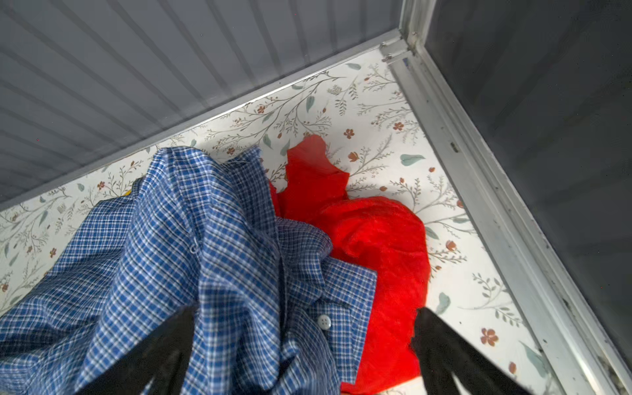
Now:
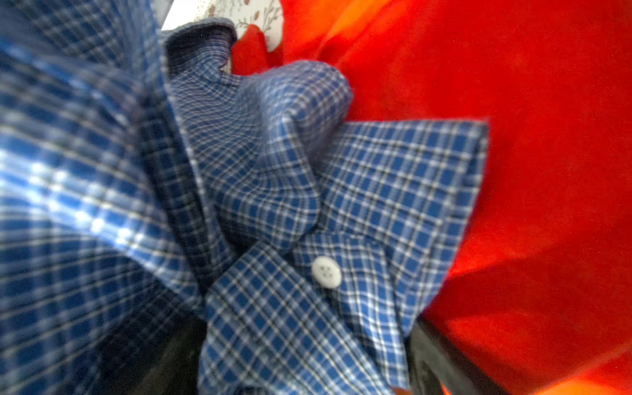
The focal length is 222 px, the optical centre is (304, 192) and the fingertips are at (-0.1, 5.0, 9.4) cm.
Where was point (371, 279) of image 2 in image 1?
[343, 324]
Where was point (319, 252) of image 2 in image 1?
[322, 312]
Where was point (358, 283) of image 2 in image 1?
[337, 326]
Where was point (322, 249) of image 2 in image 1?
[324, 310]
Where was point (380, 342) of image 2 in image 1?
[343, 354]
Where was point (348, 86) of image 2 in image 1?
[330, 242]
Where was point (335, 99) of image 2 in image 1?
[328, 248]
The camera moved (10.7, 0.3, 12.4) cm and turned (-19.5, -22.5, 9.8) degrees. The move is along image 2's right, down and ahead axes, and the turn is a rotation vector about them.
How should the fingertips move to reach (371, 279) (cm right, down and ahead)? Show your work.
In image 1: (343, 324)
Lens distortion: small
Without the rotation = (343, 324) rotated by (19.5, 22.5, -9.8) degrees = (450, 233)
Disparity in x = 450 - 371 = 79 px
Pixels from centre = 450 - 304 = 146 px
Depth = (focal length · move right - pixels from centre · move ahead) / disparity = (222 · 10.7 - 146 · 12.4) / 79 = (2375.4 - 1810.4) / 79 = 565 / 79 = 7.2 cm
Right of the camera = (x - centre x) · depth / focal length = (371 - 304) · 7.2 / 222 = 2.2 cm
Down from the camera = (y - centre y) · depth / focal length = (279 - 192) · 7.2 / 222 = 2.8 cm
From the fingertips = (right, down, depth) - fingertips = (2.2, 2.8, 7.2) - (-0.1, 5.0, 9.4) = (2.3, -2.2, -2.2) cm
Is that point where the fingertips would close? no
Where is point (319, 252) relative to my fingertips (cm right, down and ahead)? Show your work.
In image 1: (322, 312)
Lens distortion: small
Without the rotation = (322, 312) rotated by (19.5, 22.5, -9.8) degrees = (425, 223)
Disparity in x = 425 - 319 = 106 px
Pixels from centre = 425 - 304 = 121 px
Depth = (focal length · move right - pixels from centre · move ahead) / disparity = (222 · 10.7 - 121 · 12.4) / 106 = (2375.4 - 1500.4) / 106 = 875 / 106 = 8.3 cm
Right of the camera ≈ 0.5 cm
Down from the camera ≈ 2.1 cm
From the fingertips = (right, down, depth) - fingertips = (0.5, 2.1, 8.3) - (-0.1, 5.0, 9.4) = (0.6, -2.9, -1.1) cm
Is that point where the fingertips would close? no
